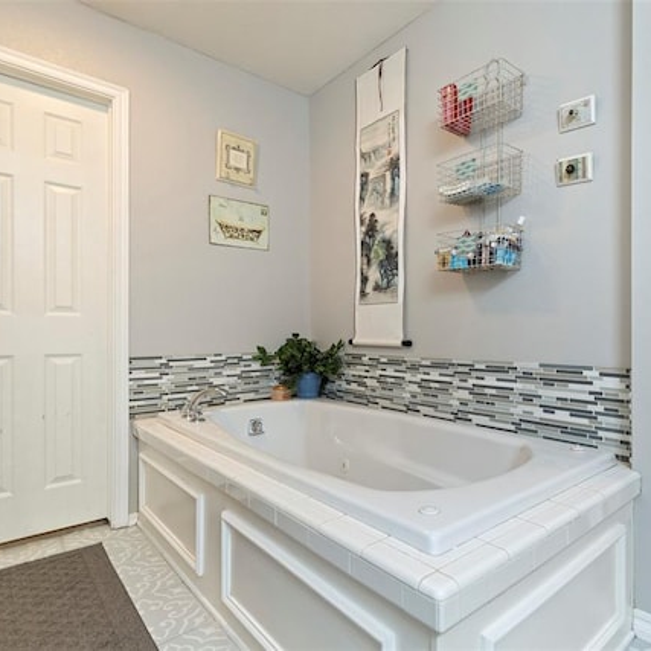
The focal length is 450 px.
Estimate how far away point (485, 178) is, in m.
1.755
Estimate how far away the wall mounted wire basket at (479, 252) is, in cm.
168.4
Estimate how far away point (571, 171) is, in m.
1.564
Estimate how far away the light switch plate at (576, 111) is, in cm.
156.1
